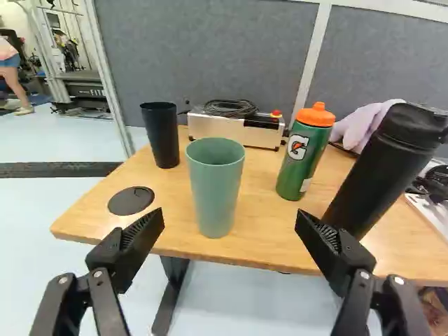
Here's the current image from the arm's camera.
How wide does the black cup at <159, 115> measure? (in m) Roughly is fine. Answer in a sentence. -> To fit around the black cup at <159, 115>, the fingers should spread 0.07 metres.
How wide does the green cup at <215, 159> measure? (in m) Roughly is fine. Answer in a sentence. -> To fit around the green cup at <215, 159>, the fingers should spread 0.07 metres.
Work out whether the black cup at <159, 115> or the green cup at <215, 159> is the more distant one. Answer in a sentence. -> Between the black cup at <159, 115> and the green cup at <215, 159>, the more distant from the lens is the black cup.
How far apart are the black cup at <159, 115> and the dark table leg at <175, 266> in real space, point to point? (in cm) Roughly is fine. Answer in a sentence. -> Between the black cup at <159, 115> and the dark table leg at <175, 266>, the distance is 66 centimetres.
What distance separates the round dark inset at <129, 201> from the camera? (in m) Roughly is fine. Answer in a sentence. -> Measured from the camera, the round dark inset at <129, 201> is 0.37 metres away.
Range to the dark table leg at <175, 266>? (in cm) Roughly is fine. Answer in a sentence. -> Measured from the camera, the dark table leg at <175, 266> is 75 centimetres away.
